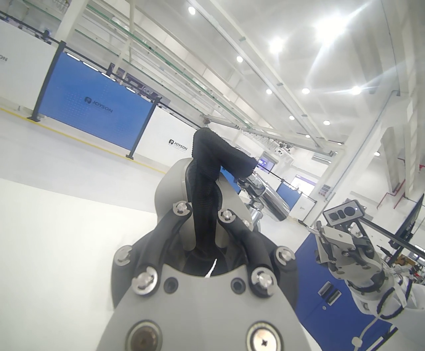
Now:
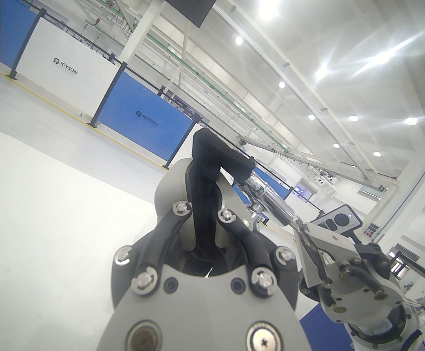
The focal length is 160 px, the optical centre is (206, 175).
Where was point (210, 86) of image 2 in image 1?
[166, 62]
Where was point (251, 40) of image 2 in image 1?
[205, 11]
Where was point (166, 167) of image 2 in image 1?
[130, 156]
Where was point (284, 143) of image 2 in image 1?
[246, 119]
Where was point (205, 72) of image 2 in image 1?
[158, 46]
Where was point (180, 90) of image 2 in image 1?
[132, 67]
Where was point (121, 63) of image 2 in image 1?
[59, 43]
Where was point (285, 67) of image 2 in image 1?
[241, 41]
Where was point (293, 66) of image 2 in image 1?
[249, 41]
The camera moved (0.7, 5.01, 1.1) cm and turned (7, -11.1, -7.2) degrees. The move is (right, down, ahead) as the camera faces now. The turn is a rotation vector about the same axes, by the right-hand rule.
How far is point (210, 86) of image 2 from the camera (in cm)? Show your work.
In image 1: (166, 62)
Lens distortion: small
Without the rotation = (166, 62) rotated by (-7, 11.1, 7.2) degrees = (211, 89)
Disparity in y = 89 - 86 = 3 px, too small to triangulate
Estimated depth ≈ 552.5 cm
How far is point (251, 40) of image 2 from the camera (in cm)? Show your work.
In image 1: (205, 11)
Lens distortion: too large to triangulate
Estimated depth ≈ 314.5 cm
